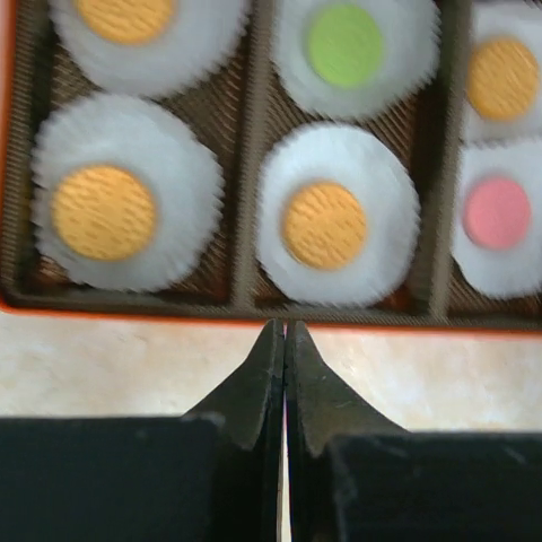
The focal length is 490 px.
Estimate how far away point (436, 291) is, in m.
0.28
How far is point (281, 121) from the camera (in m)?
0.27
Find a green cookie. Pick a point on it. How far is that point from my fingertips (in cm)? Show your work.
Where the fingertips would meet: pixel (286, 334), depth: about 14.9 cm
Green cookie: pixel (346, 42), depth: about 26.9 cm
Ahead = object depth - fingertip depth = 26.9 - 14.9 = 12.0 cm
Right of the fingertips: about 3.3 cm
Down from the fingertips: about -14.6 cm
Total distance = sqrt(ahead^2 + right^2 + down^2) = sqrt(12.0^2 + 3.3^2 + (-14.6)^2) = 19.2 cm
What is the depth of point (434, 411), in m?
0.31
